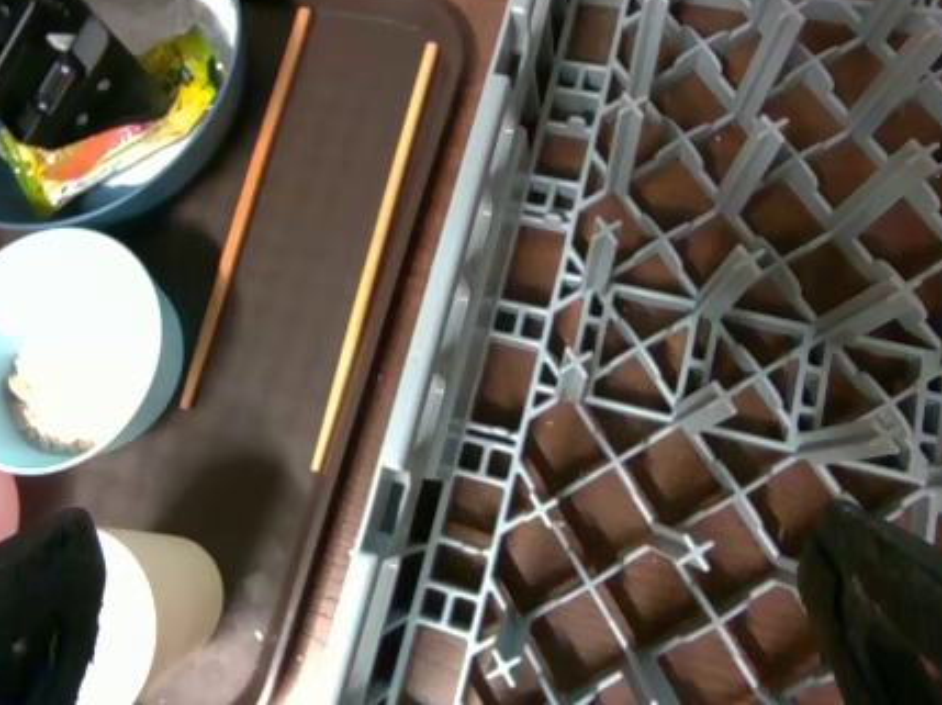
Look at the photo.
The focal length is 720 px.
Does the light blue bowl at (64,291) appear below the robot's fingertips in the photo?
No.
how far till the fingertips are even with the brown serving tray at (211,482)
21.8 cm.
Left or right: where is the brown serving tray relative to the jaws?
Left.
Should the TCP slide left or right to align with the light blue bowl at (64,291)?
Left.
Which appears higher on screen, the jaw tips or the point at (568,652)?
The jaw tips.
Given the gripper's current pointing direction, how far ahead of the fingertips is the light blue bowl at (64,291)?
27.0 cm.
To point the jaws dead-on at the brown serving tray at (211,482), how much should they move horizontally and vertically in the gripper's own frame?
Left: 11.8 cm, then down: 15.9 cm.
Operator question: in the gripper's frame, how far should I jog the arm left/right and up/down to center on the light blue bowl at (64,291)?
Left: 20.0 cm, then down: 7.6 cm.
